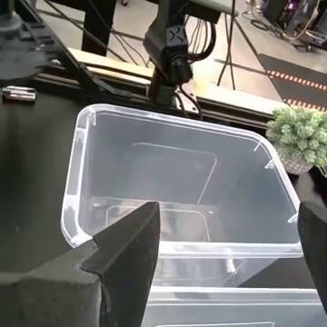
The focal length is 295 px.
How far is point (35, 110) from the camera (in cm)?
51.3
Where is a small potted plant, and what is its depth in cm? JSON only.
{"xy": [305, 136], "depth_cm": 55.6}
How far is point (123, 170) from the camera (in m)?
0.398
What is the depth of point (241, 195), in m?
0.429
